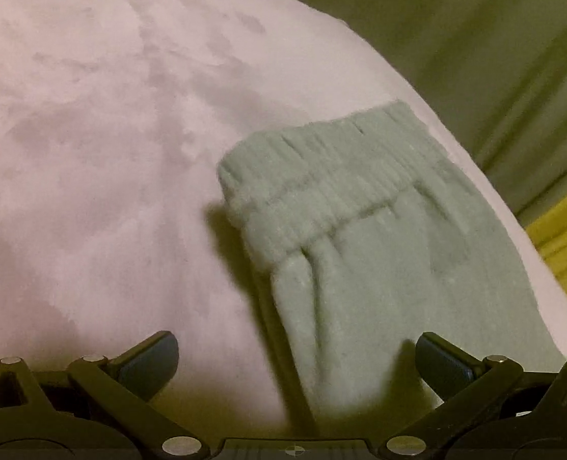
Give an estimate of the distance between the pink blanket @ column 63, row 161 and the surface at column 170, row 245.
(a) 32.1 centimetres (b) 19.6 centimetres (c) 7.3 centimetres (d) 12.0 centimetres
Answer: (c)
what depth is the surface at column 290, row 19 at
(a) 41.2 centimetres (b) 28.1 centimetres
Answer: (a)
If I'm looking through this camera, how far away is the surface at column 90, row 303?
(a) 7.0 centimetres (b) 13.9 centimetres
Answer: (b)
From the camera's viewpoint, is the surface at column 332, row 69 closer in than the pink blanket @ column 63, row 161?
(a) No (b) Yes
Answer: (a)
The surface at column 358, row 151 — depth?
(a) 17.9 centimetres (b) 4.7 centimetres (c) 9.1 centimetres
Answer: (a)
